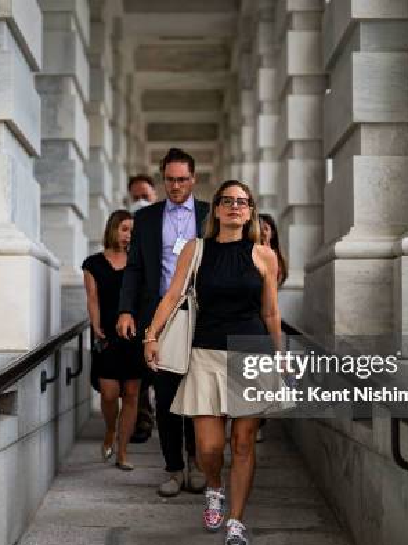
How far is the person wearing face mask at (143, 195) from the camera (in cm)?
835.2
